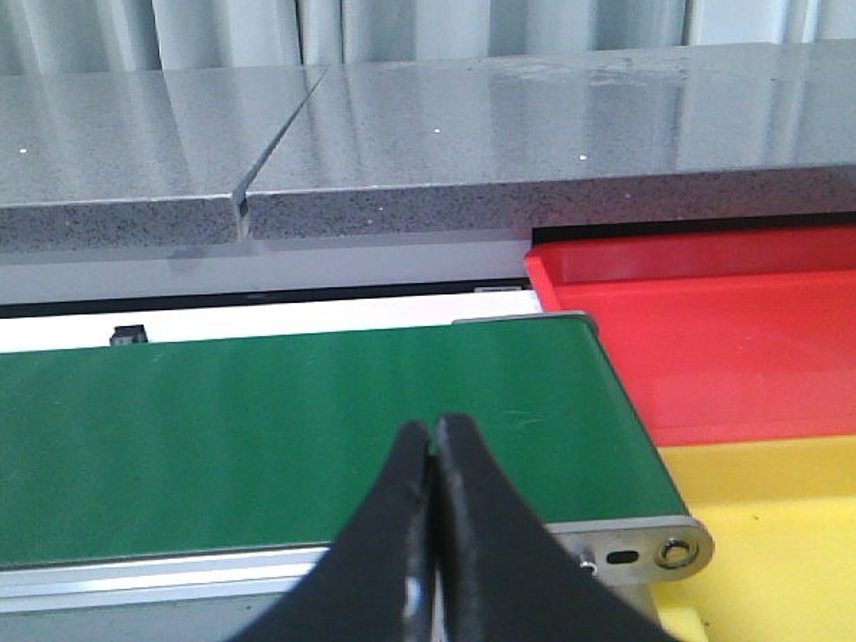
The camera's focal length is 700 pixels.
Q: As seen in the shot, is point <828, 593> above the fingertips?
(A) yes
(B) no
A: (B) no
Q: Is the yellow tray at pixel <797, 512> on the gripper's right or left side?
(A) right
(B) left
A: (A) right
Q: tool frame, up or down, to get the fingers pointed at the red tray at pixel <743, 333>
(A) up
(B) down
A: (B) down
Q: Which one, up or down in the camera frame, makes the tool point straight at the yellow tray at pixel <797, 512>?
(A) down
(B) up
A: (A) down
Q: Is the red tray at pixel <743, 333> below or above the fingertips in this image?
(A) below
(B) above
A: (B) above
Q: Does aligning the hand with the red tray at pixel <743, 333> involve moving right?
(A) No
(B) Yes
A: (B) Yes
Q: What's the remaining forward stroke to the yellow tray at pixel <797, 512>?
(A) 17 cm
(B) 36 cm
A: (A) 17 cm
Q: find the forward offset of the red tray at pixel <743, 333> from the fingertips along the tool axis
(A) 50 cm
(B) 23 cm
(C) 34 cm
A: (C) 34 cm
